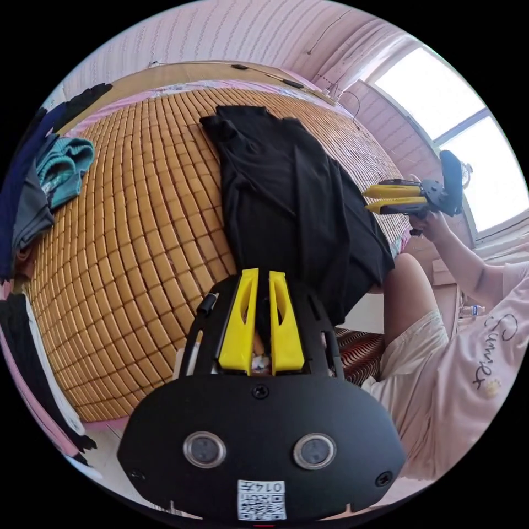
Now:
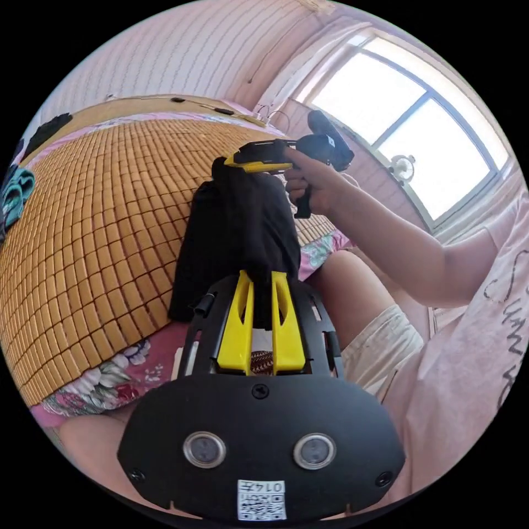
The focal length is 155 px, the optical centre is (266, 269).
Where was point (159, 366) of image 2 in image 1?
hidden
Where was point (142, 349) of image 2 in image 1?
hidden
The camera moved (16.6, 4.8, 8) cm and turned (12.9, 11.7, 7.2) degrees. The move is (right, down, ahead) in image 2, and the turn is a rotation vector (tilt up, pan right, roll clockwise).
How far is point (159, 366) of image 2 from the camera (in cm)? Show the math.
Same point in image 1: hidden, so can't triangulate
Depth by eye ≈ 13.1 cm
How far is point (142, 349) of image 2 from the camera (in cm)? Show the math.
Same point in image 1: hidden, so can't triangulate
Depth by eye ≈ 13.0 cm
